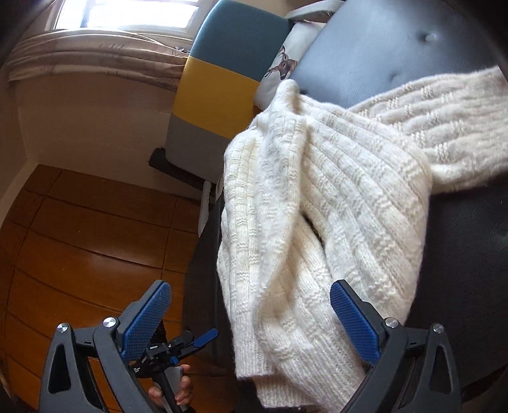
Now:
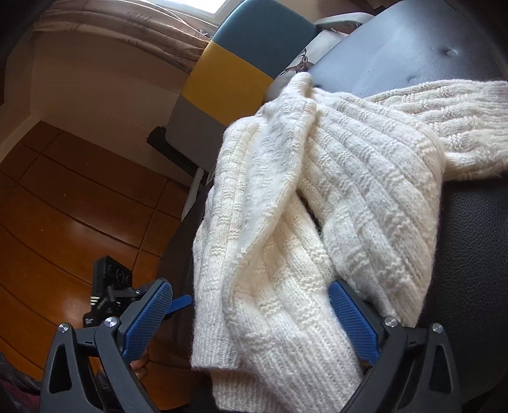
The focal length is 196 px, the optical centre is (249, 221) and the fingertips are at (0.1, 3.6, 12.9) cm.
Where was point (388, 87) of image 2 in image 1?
[373, 88]
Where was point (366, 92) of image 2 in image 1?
[352, 96]
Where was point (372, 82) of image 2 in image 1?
[357, 83]
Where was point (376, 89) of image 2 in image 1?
[361, 91]
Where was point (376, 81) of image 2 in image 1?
[360, 81]
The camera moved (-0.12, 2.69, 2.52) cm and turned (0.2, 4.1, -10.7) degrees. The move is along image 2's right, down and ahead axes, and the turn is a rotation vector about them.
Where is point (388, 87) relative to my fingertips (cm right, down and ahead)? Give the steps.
Same point in image 1: (373, 88)
Lens distortion: too large to triangulate
Depth by eye ≈ 14.2 cm
Right of the camera ≈ 16.1 cm
Down from the camera ≈ -15.5 cm
From the fingertips = (right, down, depth) − fingertips = (16.1, -15.5, 14.2) − (0.1, 3.6, 12.9) = (16.0, -19.1, 1.3) cm
Is that point where the fingertips would close? no
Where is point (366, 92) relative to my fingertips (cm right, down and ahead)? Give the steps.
Same point in image 1: (352, 96)
Lens distortion: too large to triangulate
Depth by eye ≈ 17.4 cm
Right of the camera ≈ 14.7 cm
Down from the camera ≈ -16.3 cm
From the fingertips = (right, down, depth) − fingertips = (14.7, -16.3, 17.4) − (0.1, 3.6, 12.9) = (14.6, -19.9, 4.5) cm
Is that point where the fingertips would close? no
